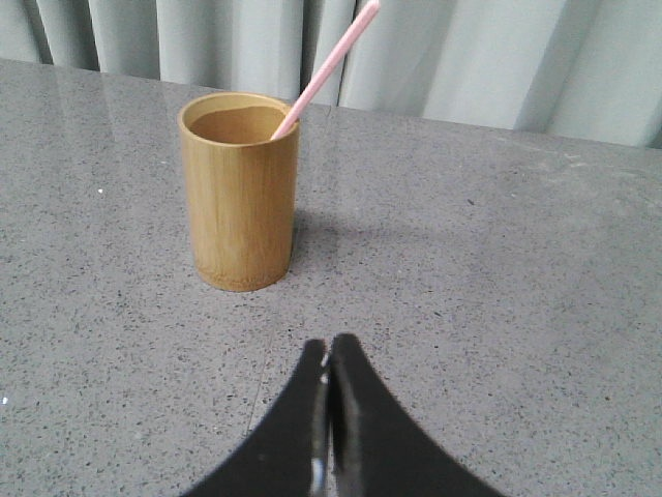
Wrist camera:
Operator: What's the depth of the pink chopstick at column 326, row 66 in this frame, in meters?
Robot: ~0.309 meters
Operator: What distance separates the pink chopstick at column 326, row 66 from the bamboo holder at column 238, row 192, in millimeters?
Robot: ~97 millimeters
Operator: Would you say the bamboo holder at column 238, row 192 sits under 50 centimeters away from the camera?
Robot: yes
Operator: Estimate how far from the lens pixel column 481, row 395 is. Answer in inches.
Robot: ~13.4 inches
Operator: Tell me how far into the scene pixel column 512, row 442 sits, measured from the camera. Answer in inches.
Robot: ~12.5 inches
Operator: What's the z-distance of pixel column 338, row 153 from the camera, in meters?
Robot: ~0.588 meters
